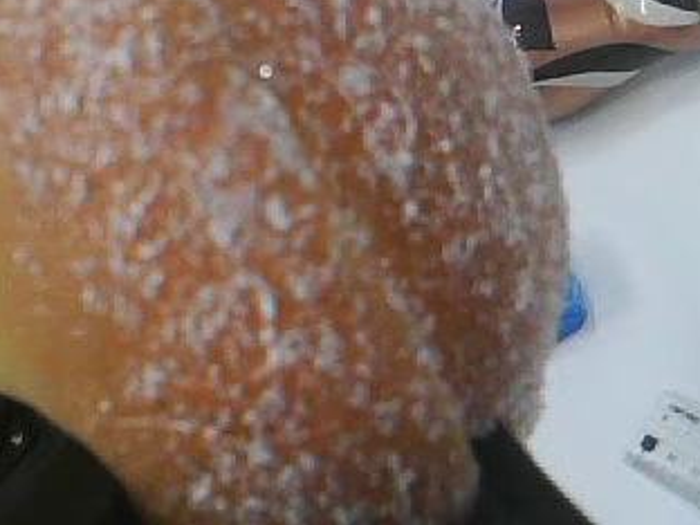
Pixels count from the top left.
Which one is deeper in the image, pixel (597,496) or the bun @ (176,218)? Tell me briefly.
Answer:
It would be pixel (597,496).
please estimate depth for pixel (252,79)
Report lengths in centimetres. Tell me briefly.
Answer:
Maybe 8.4 cm.
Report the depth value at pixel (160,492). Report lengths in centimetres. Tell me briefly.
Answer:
The depth is 8.8 cm.
